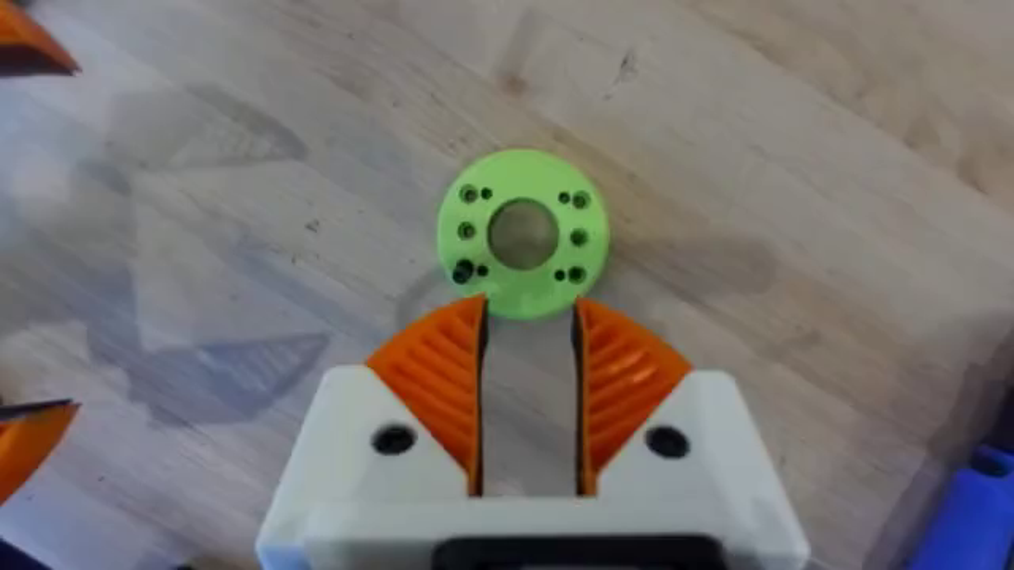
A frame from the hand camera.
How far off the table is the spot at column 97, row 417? 0mm
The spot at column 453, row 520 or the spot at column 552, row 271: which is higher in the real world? the spot at column 453, row 520
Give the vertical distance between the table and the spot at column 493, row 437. 0mm
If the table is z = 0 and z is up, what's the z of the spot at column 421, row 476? 213mm
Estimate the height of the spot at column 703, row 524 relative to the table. 227mm
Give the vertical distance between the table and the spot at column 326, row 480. 214mm
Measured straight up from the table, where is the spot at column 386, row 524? 224mm
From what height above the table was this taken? 315mm
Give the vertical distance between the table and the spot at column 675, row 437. 205mm
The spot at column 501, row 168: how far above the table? 19mm
